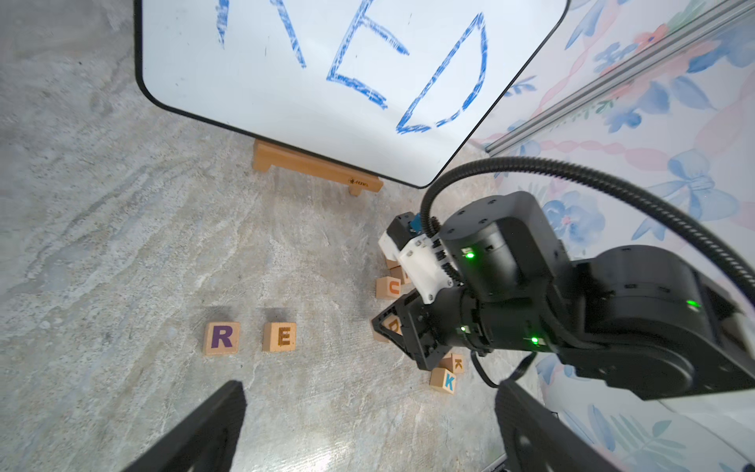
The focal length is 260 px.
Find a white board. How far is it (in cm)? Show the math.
Pixel: (365, 82)
Edges: (144, 93), (502, 93)
Size in the image = 502 - 144 = 358 px
Real size ~ 43.8 cm
Distance = focal length * real size / size in the image = 260 * 43.8 / 358 = 31.8 cm
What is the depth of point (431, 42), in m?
0.305
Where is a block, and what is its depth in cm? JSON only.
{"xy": [221, 331], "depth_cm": 26.9}
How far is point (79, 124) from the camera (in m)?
0.266
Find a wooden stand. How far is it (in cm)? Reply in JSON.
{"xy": [271, 154], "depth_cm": 32.5}
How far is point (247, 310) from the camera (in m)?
0.314
